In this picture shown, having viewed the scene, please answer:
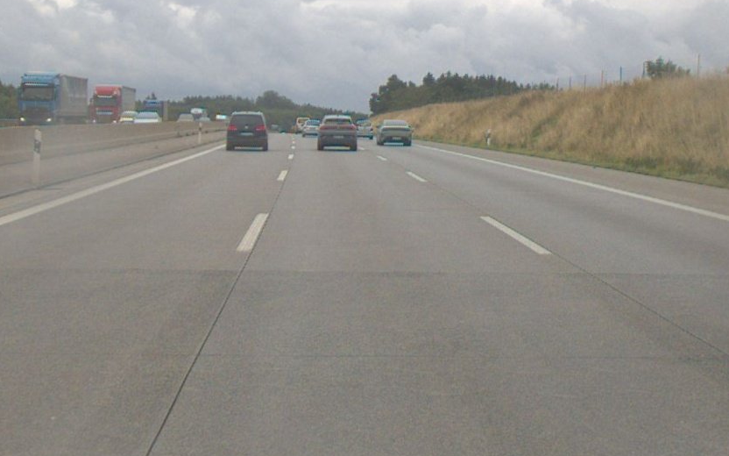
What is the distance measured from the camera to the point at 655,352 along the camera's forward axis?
31.0ft

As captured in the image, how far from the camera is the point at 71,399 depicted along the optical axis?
7848 millimetres

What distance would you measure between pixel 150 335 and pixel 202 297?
218 cm

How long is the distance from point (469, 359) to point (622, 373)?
38.3 inches

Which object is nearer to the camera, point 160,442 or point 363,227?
point 160,442

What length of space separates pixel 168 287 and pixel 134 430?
5.90 meters

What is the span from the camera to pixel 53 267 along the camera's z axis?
14.2 meters

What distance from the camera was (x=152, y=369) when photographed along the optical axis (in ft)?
28.1

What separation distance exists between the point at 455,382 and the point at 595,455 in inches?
73.8

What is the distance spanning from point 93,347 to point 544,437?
369cm

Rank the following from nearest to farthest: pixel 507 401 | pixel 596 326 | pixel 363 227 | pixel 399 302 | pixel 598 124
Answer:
pixel 507 401 → pixel 596 326 → pixel 399 302 → pixel 363 227 → pixel 598 124

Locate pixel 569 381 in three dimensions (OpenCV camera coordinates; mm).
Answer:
(1204, 846, 8355)

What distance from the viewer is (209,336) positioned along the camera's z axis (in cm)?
994

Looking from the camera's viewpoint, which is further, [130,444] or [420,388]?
[420,388]

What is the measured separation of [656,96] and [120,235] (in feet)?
173

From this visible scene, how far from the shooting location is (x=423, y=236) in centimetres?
1839

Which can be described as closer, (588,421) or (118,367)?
(588,421)

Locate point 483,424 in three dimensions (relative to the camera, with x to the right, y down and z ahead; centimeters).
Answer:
(60, 94, 723)

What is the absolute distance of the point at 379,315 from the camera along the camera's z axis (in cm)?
1128

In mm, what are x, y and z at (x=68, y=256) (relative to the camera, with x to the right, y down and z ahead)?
(-3232, 290, 15547)

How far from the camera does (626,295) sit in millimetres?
12426

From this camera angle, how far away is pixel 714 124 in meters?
52.4

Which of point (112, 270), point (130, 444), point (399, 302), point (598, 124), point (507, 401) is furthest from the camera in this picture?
point (598, 124)
